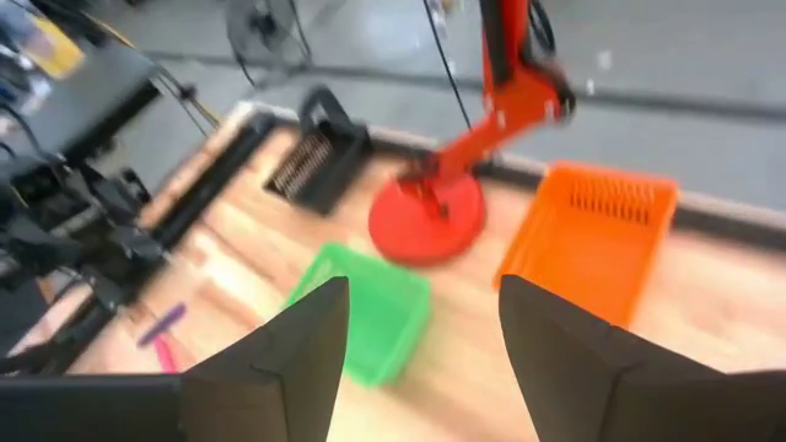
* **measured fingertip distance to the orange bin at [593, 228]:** 36.0 centimeters
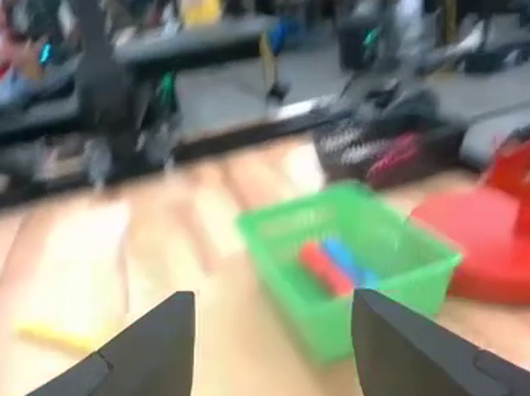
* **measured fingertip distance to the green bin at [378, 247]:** 29.9 centimeters
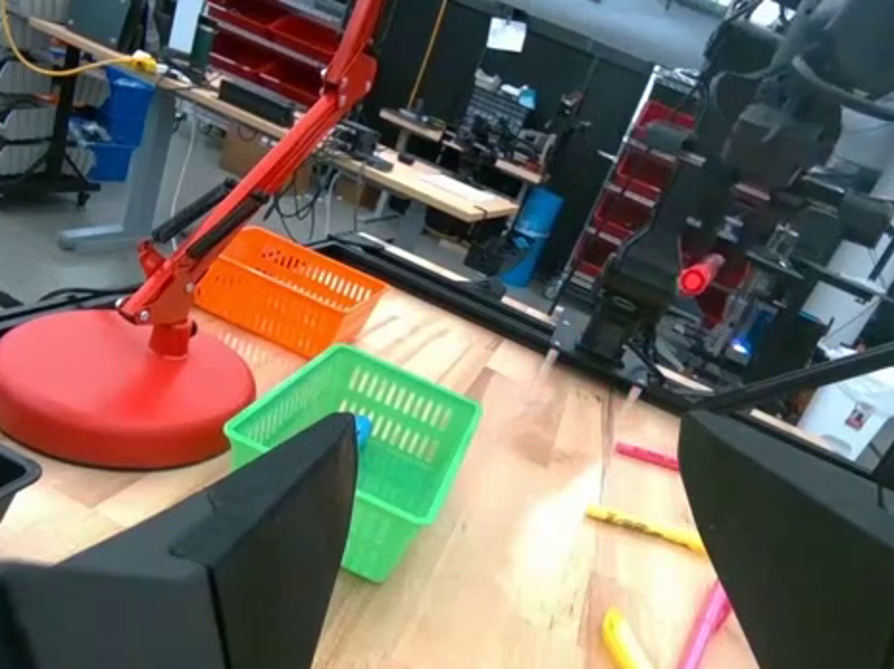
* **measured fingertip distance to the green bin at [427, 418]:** 33.4 centimeters
